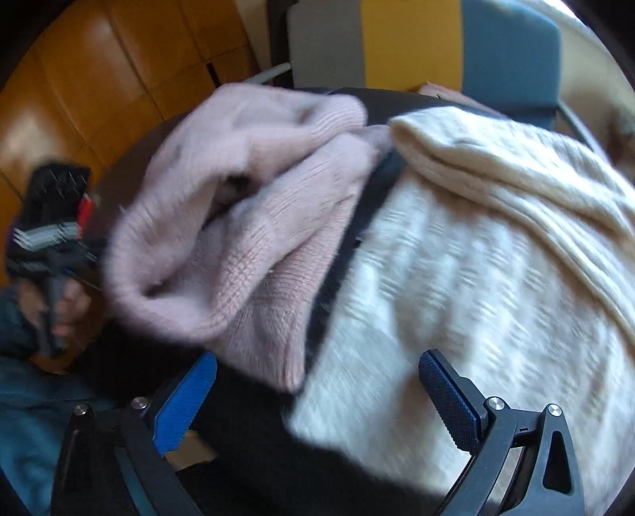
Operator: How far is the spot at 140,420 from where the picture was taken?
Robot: 5.5cm, roughly.
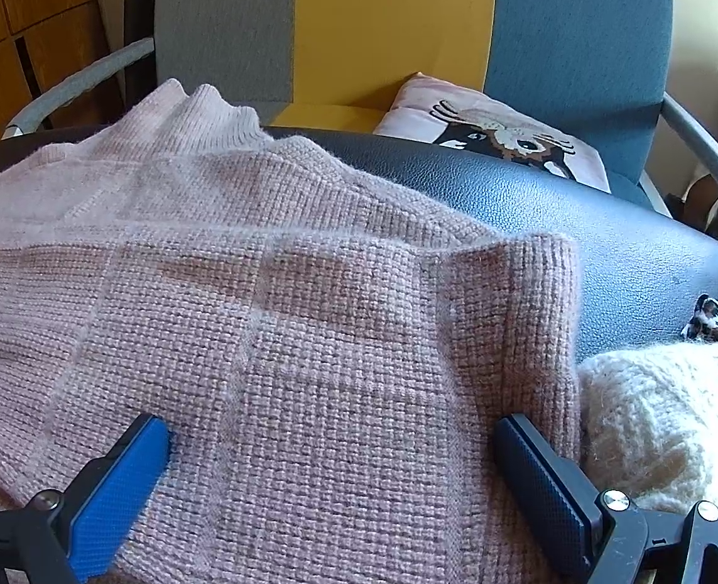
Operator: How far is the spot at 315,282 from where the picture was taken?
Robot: 13.6cm, roughly.
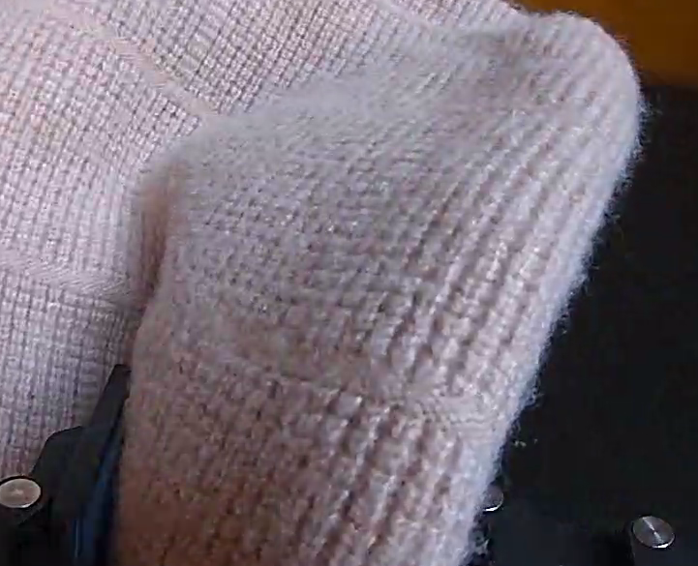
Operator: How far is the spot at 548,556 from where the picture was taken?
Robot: 7.2cm, roughly.
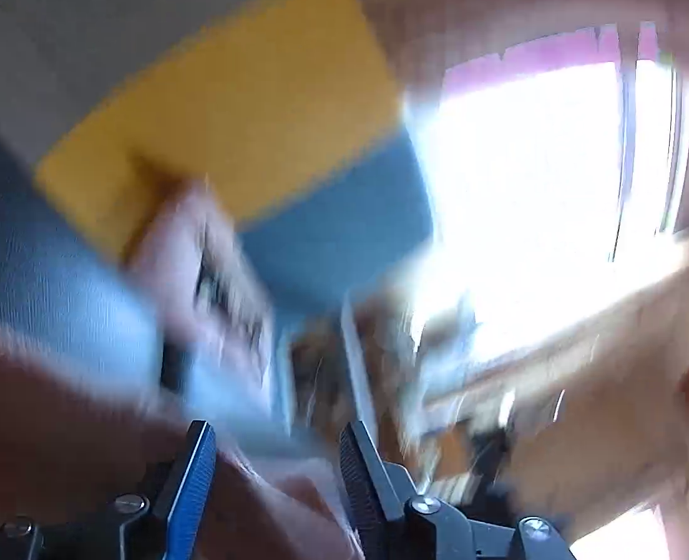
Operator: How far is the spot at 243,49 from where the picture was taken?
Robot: 56.2cm, roughly.
